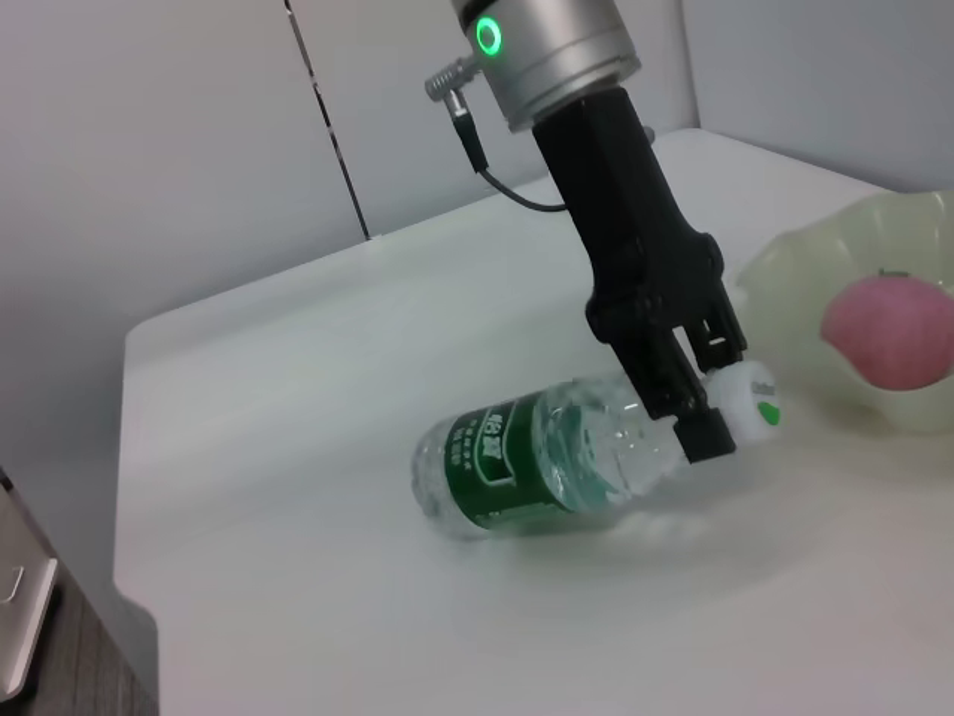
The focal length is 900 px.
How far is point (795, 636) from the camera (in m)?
0.36
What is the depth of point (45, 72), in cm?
74.2
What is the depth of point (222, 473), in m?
0.57
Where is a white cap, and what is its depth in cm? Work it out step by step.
Location: (746, 400)
Edge pixels: (733, 364), (758, 440)
Size in pixels = √((758 − 733)² + (440 − 364)²) = 80 px
True size ≈ 3.2 cm
Distance from the camera = focal length × true size / size in pixels = 900 × 3.2 / 80 = 36.0 cm
